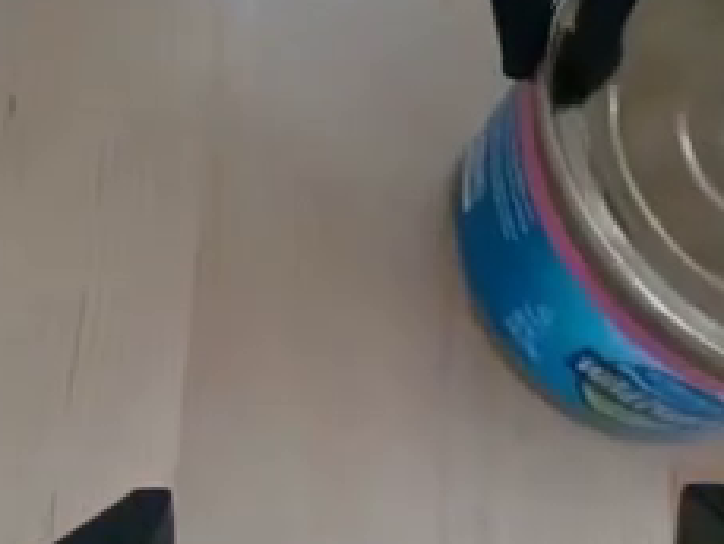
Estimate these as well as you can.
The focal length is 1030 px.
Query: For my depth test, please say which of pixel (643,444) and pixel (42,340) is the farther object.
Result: pixel (643,444)
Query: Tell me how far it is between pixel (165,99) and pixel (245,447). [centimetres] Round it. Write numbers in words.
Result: seven centimetres
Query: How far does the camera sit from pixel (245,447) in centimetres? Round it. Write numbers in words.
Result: seventeen centimetres
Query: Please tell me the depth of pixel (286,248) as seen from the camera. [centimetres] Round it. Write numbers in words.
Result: nineteen centimetres
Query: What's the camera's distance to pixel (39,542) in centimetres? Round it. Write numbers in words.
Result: fifteen centimetres
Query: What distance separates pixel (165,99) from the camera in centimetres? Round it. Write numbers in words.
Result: nineteen centimetres
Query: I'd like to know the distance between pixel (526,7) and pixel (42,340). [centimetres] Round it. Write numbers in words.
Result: nine centimetres
